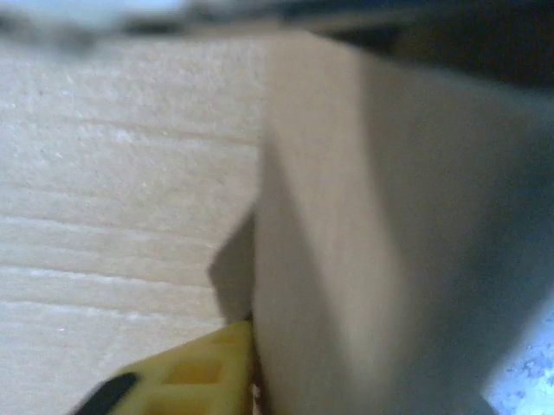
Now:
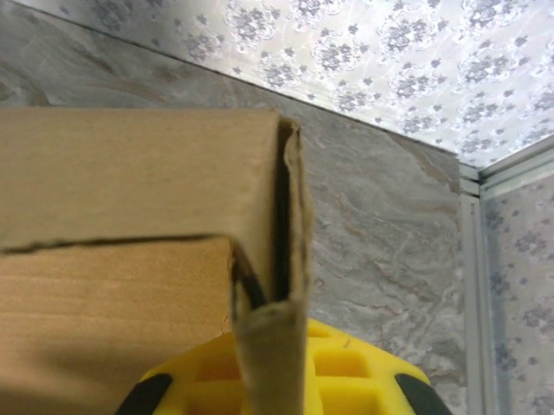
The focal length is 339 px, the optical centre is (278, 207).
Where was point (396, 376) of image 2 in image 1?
on the gripper
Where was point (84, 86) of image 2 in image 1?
out of view
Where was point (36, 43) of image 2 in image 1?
out of view
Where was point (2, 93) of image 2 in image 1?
out of view
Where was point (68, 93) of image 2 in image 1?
out of view
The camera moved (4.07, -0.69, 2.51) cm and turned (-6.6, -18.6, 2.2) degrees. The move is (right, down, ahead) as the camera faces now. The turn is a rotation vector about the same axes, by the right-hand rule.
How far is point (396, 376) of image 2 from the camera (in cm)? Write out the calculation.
In image 1: it moves with the camera, so can't triangulate
Depth by eye ≈ 6.2 cm
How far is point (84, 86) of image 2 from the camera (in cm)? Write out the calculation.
In image 1: out of view, so can't triangulate
Depth by eye ≈ 42.7 cm
